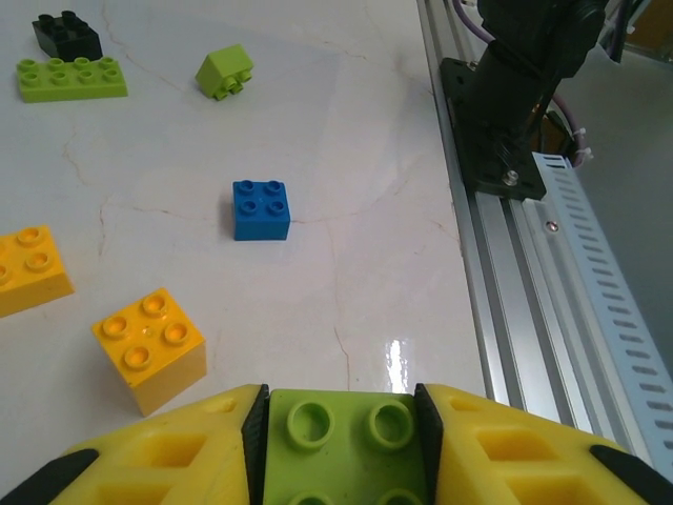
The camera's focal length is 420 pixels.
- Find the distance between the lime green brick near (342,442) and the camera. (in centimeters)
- Approx. 8.0 centimeters
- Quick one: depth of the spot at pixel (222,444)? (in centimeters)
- Approx. 6.5 centimeters
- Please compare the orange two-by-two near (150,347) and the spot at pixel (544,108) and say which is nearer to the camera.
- The orange two-by-two near (150,347)
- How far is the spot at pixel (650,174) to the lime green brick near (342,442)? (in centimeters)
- Approx. 48.5 centimeters
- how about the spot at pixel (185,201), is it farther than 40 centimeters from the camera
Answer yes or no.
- No
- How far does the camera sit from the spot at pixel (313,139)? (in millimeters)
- Approx. 322 millimeters
